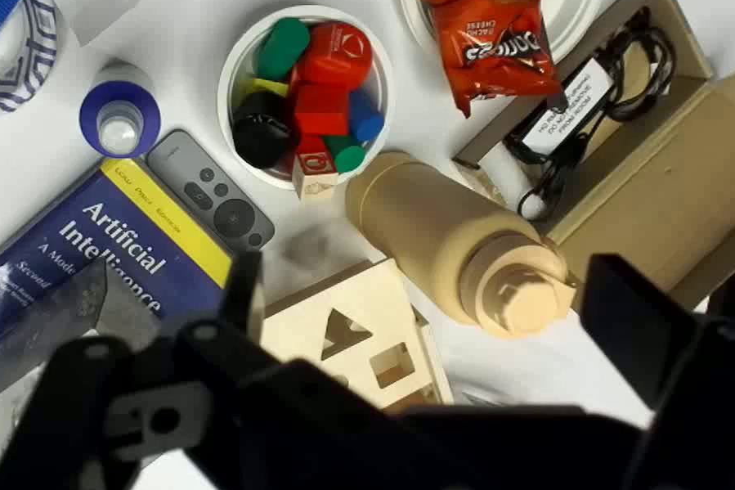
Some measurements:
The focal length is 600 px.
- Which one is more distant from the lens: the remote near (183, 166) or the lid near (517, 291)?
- The remote, I'd say.
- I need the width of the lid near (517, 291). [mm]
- About 64 mm, judging by the image.
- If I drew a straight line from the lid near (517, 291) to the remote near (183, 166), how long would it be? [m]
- I get 0.308 m.
